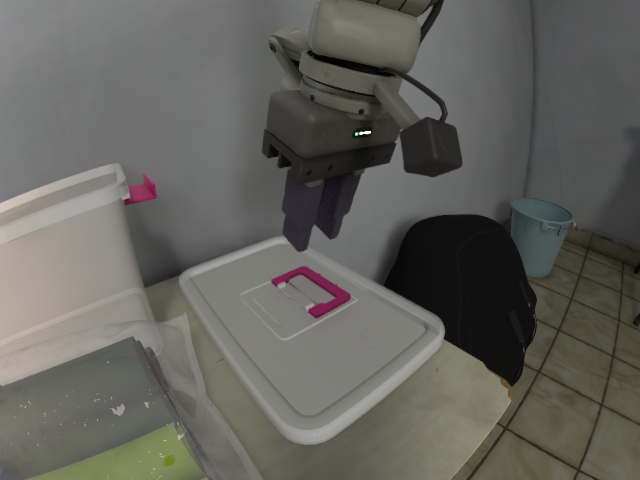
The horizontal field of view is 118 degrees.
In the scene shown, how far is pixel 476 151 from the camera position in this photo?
0.93 m

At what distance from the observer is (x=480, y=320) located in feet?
1.77

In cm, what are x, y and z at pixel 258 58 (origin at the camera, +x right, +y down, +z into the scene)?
(-9.2, -27.2, 40.7)

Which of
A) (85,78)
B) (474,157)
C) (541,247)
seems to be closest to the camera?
(85,78)

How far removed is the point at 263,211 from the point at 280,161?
305mm

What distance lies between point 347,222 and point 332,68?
484 millimetres

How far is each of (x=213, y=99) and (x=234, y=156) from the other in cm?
9.2

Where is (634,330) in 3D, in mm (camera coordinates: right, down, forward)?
(1145, 330, 683)

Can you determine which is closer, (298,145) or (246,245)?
(298,145)

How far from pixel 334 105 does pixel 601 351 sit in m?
1.10

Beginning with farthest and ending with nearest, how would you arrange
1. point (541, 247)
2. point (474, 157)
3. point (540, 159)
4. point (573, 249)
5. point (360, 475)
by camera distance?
point (540, 159) > point (573, 249) > point (541, 247) > point (474, 157) > point (360, 475)

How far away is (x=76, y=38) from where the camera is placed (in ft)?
0.79

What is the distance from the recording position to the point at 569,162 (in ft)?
3.92

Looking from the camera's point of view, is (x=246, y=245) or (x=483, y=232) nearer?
(x=246, y=245)

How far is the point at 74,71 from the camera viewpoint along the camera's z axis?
0.26m

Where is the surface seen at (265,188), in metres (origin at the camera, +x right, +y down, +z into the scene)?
(-0.088, -0.083, 0.493)

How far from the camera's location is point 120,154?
1.098ft

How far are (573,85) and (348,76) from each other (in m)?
1.64

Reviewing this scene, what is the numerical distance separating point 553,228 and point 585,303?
0.33 meters

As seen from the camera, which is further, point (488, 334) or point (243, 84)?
point (488, 334)

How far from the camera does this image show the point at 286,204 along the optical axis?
0.26 m

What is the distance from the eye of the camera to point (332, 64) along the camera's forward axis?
16.6 centimetres

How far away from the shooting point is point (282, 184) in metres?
0.51
